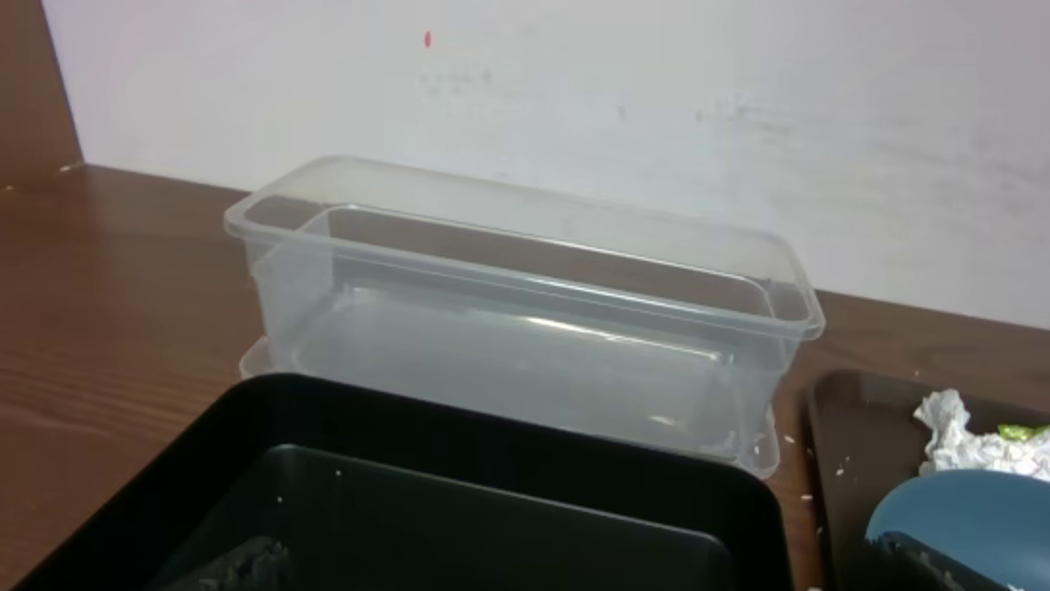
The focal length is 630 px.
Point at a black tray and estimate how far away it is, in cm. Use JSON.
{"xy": [527, 559], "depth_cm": 29.5}
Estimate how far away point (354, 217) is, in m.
0.409
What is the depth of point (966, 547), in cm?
32.0
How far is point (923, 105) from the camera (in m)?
0.531
